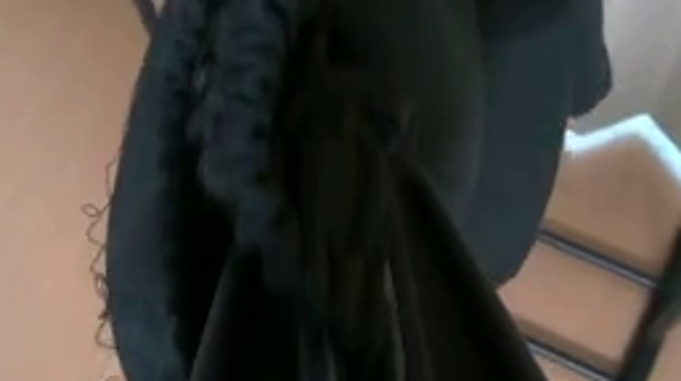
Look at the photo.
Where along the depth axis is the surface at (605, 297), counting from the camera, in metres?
1.35

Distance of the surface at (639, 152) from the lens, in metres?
1.44

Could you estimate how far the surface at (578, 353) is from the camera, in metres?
1.32

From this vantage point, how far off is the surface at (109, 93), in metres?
1.55

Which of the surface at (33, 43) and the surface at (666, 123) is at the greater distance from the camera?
surface at (33, 43)

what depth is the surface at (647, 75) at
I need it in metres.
1.31

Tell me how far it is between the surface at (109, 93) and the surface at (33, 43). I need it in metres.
0.21

